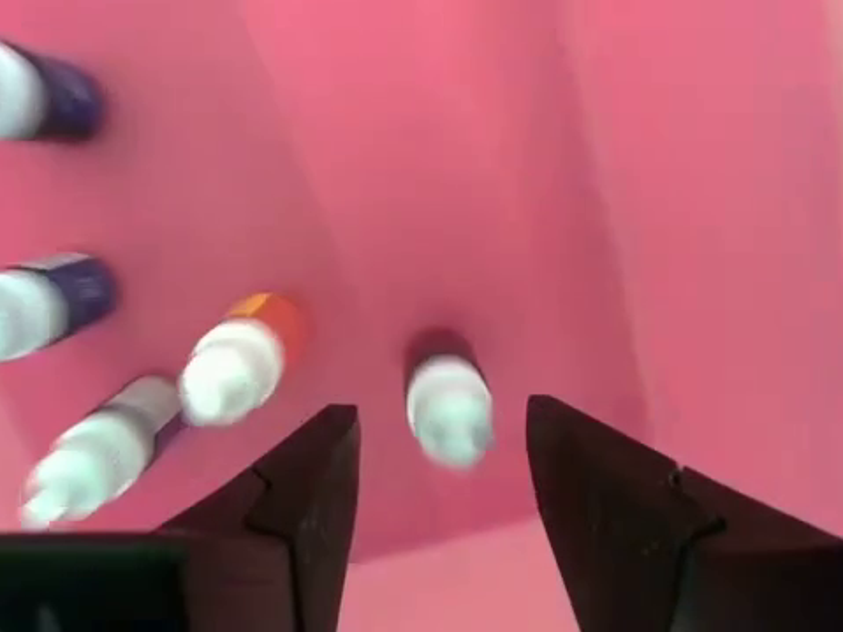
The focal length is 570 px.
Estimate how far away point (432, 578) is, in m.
0.17
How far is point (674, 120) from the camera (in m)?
0.14
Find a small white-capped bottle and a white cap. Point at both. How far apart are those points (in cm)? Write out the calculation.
Small white-capped bottle: pixel (9, 310), depth ≈ 10.7 cm
White cap: pixel (447, 393), depth ≈ 11.5 cm
Gap across the image ≈ 8.6 cm
Depth gap = 11.5 - 10.7 = 0.8 cm
Distance = √(gap across the image² + depth gap²) = √(8.6² + 0.8²) = 8.6 cm
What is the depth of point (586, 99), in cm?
13.6
